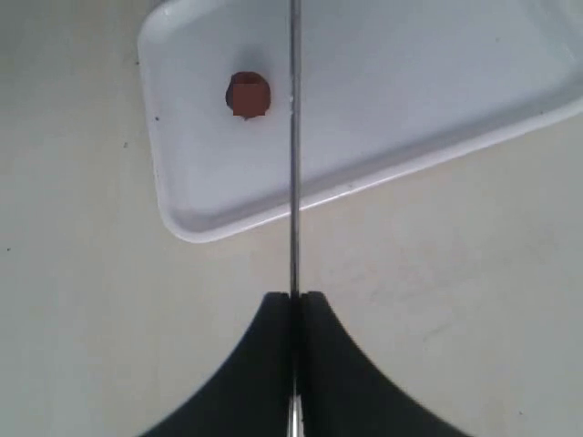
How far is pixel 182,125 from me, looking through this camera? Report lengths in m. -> ~0.305 m
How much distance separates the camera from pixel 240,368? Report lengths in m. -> ~0.080 m
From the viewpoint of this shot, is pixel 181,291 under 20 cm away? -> nope
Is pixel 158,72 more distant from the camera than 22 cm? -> yep
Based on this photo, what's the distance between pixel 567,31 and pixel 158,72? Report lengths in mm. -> ~260 mm
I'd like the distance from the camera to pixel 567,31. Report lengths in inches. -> ~9.9 in
